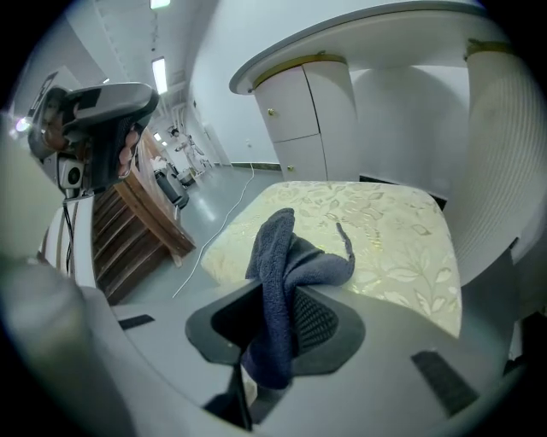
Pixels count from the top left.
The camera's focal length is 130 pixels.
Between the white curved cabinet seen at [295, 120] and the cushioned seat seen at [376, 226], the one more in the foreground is the cushioned seat.
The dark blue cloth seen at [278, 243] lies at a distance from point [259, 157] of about one hundred eighty centimetres.
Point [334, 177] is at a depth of forty-eight centimetres.
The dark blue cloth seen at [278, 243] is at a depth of eleven centimetres.
